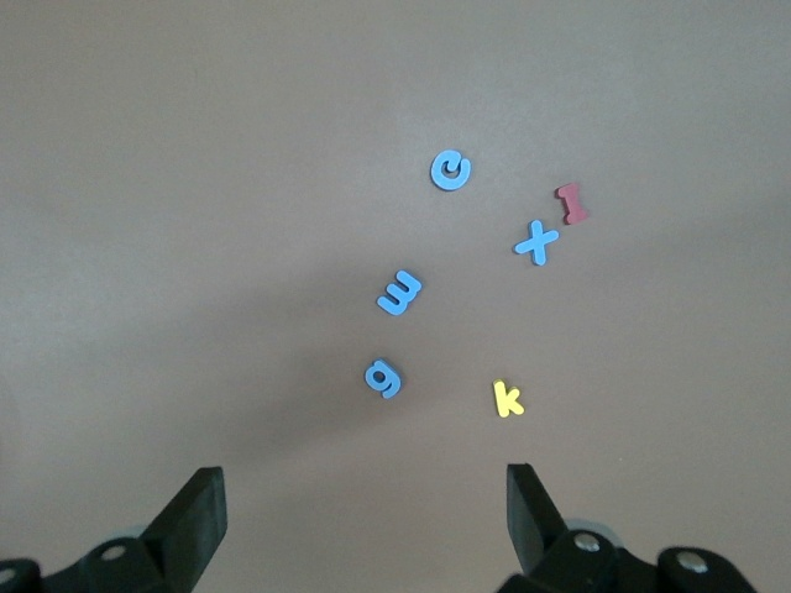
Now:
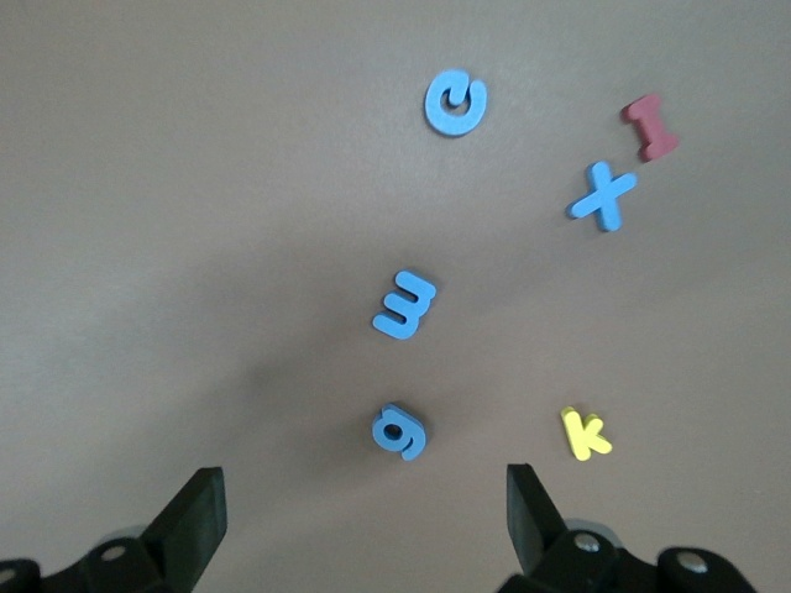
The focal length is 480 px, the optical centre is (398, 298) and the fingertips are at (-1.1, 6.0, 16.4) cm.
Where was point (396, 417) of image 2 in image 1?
[382, 367]
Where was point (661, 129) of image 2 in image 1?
[578, 205]
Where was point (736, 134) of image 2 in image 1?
[627, 215]
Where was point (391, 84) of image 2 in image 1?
[412, 152]
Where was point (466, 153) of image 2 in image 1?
[453, 202]
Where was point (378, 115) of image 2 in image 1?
[401, 170]
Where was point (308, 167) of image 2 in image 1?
[351, 195]
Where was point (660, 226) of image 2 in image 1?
[572, 267]
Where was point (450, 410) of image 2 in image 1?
[419, 368]
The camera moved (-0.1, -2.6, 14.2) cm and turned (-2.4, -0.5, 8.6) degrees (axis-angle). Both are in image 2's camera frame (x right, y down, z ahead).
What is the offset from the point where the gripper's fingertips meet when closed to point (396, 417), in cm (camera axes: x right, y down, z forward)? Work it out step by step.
Same point in image 1: (382, 367)
Lens distortion: small
With the camera's turn undone = (382, 367) rotated by (2.4, 0.5, -8.6) degrees = (395, 348)
Shift in y = 348 − 417 = -69 px
Pixels from centre = 348 − 298 = 50 px
Depth = (focal length × move down − pixels from centre × move ahead) / shift = (480 × (-2.6) − 50 × 14.2) / (-69) = (-1248 − 710) / (-69) = -1958 / (-69) = 28.4 cm
Right of the camera = (x − centre x) × depth / focal length = (396 − 398) × 28.4 / 480 = -0.1 cm
Down from the camera = (y − centre y) × depth / focal length = (417 − 298) × 28.4 / 480 = 7.0 cm
From the fingertips = (right, down, depth) − fingertips = (-0.1, 7.0, 28.4) − (-1.1, 6.0, 16.4) = (1.0, 1.0, 12.0) cm
Between the fingers? no
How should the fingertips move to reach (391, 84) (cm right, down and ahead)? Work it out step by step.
Same point in image 1: (412, 152)
Lens distortion: small
With the camera's turn undone = (412, 152) rotated by (2.4, 0.5, -8.6) degrees = (393, 129)
Shift in y = 129 − 84 = 45 px
Pixels from centre = 129 − 298 = -169 px
Depth = (focal length × move down − pixels from centre × move ahead) / shift = (480 × (-2.6) − (-169) × 14.2) / 45 = (-1248 − (-2399.8)) / 45 = 1151.8 / 45 = 25.6 cm
Right of the camera = (x − centre x) × depth / focal length = (391 − 398) × 25.6 / 480 = -0.4 cm
Down from the camera = (y − centre y) × depth / focal length = (84 − 298) × 25.6 / 480 = -11.4 cm
From the fingertips = (right, down, depth) − fingertips = (-0.4, -11.4, 25.6) − (-1.1, 6.0, 16.4) = (0.7, -17.4, 9.2) cm
Between the fingers? no
